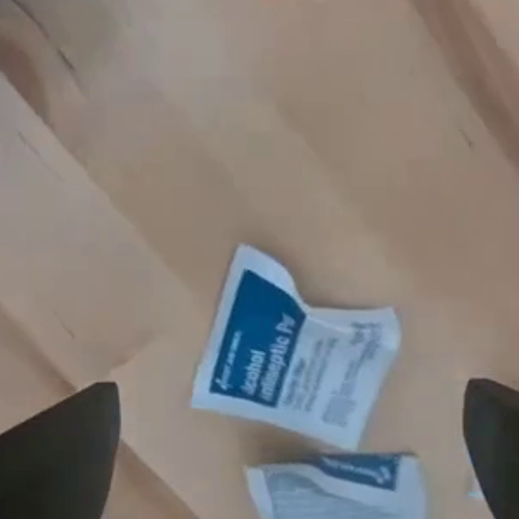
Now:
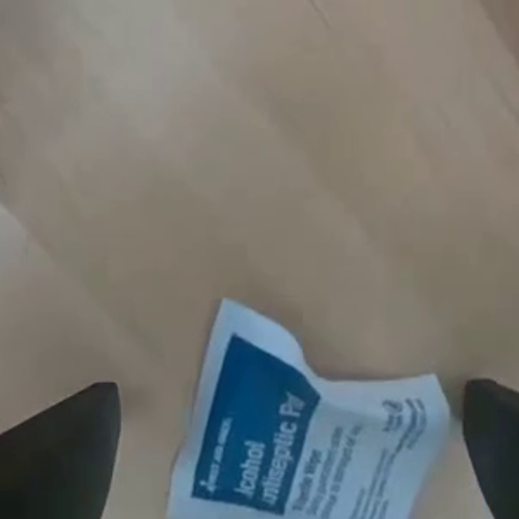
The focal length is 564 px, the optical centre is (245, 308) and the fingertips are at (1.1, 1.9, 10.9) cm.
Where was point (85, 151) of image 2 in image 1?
[144, 131]
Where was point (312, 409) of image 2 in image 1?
[300, 326]
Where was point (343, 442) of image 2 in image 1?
[322, 352]
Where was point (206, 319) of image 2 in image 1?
[226, 254]
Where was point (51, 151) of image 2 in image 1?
[119, 130]
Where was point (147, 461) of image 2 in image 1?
[177, 360]
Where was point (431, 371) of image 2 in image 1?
[389, 303]
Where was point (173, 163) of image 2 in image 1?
[206, 141]
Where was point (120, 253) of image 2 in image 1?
[166, 206]
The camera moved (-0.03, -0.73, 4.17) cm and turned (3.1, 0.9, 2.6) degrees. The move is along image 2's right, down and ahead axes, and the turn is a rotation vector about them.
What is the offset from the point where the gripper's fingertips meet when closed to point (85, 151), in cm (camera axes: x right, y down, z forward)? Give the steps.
Match in image 1: (144, 131)
Lens distortion: small
Corrected for the turn = (144, 131) rotated by (-3.1, -0.9, -2.6) degrees = (129, 168)
Shift in x = 129 - 85 = 44 px
Pixels from centre = 129 - 245 = -116 px
Depth = (focal length * move right - pixels from centre * move ahead) / shift = (564 * (-0.03) - (-116) * 4.17) / 44 = (-16.92 - (-483.72)) / 44 = 466.8 / 44 = 10.6 cm
Right of the camera = (x - centre x) * depth / focal length = (85 - 245) * 10.6 / 564 = -3.0 cm
Down from the camera = (y - centre y) * depth / focal length = (151 - 308) * 10.6 / 564 = -3.0 cm
From the fingertips = (right, down, depth) - fingertips = (-3.0, -3.0, 10.6) - (1.1, 1.9, 10.9) = (-4.1, -4.9, -0.3) cm
Is that point where the fingertips would close? no
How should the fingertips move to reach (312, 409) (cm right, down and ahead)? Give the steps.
Match in image 1: (300, 326)
Lens distortion: small
Corrected for the turn = (300, 326) rotated by (-3.1, -0.9, -2.6) degrees = (293, 354)
Shift in y = 354 - 409 = -55 px
Pixels from centre = 354 - 308 = 46 px
Depth = (focal length * move down - pixels from centre * move ahead) / shift = (564 * (-0.73) - 46 * 4.17) / (-55) = (-411.72 - 191.82) / (-55) = -603.54 / (-55) = 11.0 cm
Right of the camera = (x - centre x) * depth / focal length = (312 - 245) * 11.0 / 564 = 1.3 cm
Down from the camera = (y - centre y) * depth / focal length = (409 - 308) * 11.0 / 564 = 2.0 cm
From the fingertips = (right, down, depth) - fingertips = (1.3, 2.0, 11.0) - (1.1, 1.9, 10.9) = (0.2, 0.1, 0.1) cm
Is that point where the fingertips would close? yes
